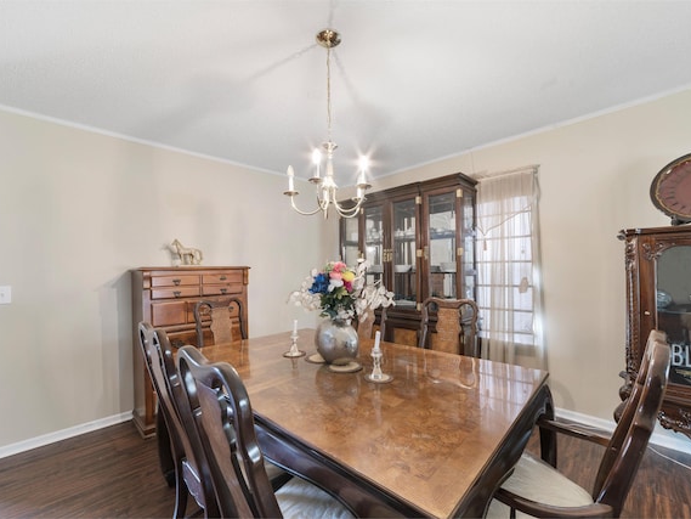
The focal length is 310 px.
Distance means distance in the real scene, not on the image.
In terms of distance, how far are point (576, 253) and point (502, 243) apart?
54 centimetres

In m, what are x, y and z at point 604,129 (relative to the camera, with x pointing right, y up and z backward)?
(1.98, 0.99, -2.34)

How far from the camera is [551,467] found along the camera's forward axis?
49.5 inches

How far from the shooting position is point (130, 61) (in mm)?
1739

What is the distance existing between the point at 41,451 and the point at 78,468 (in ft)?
1.59

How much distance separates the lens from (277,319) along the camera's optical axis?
3.71 meters

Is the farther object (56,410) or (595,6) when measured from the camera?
(56,410)

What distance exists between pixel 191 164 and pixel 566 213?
3.46 meters

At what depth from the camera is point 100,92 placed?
204 centimetres

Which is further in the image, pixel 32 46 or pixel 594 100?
pixel 594 100

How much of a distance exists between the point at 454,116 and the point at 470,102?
20cm

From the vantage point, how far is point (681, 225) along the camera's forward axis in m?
1.74

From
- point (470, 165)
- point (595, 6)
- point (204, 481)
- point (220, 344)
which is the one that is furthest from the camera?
point (470, 165)

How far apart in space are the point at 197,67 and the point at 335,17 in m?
0.90

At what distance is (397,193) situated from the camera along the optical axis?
10.4 ft

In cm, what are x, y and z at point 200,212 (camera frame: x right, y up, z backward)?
(-149, 49, -316)

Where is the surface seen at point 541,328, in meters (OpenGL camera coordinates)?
(1.65, -0.58, -2.58)

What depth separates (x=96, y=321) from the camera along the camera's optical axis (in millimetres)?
2531

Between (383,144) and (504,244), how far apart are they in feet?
4.75

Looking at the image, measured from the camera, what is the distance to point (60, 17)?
1442mm

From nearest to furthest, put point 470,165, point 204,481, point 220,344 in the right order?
point 204,481
point 220,344
point 470,165

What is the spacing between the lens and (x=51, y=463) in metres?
2.04

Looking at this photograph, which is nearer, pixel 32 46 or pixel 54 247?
pixel 32 46
